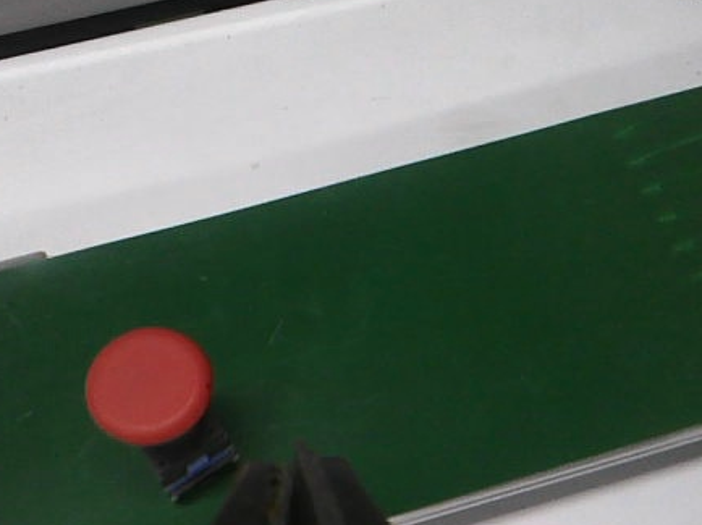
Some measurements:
How far away from the viewer does the green conveyor belt sit? roughly 0.324 m
How wide do my fingers need to spread to hold the red button at (149, 378)? roughly 0.041 m
the depth at the red button at (149, 378)? roughly 0.259 m
